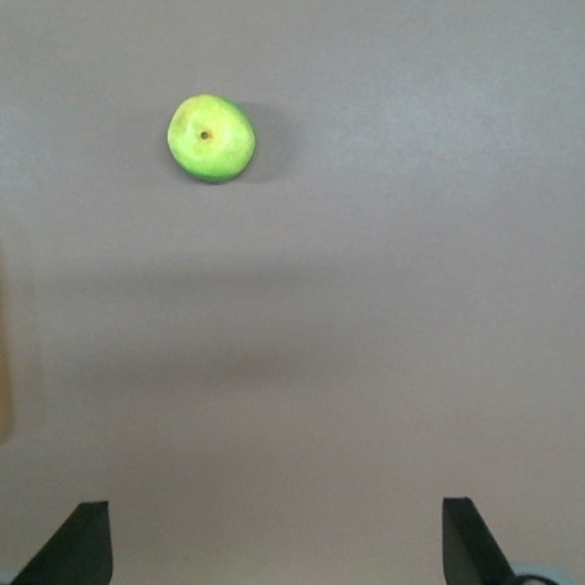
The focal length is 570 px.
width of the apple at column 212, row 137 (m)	0.082
